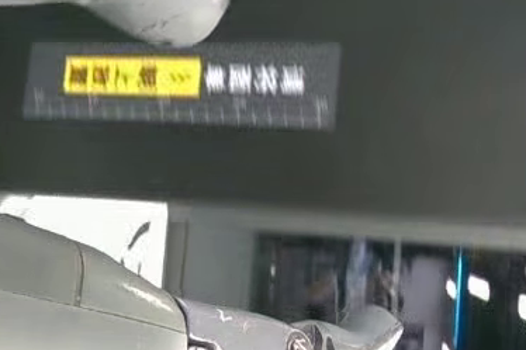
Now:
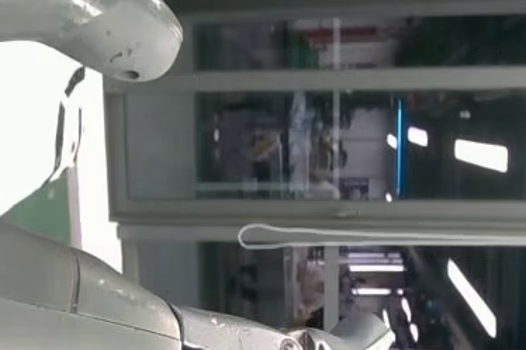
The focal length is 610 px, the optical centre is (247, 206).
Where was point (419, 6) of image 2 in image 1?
out of view
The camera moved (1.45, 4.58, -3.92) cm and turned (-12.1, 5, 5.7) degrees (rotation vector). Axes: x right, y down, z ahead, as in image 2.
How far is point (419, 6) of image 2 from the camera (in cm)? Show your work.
Same point in image 1: out of view, so can't triangulate
Depth by eye ≈ 34.1 cm
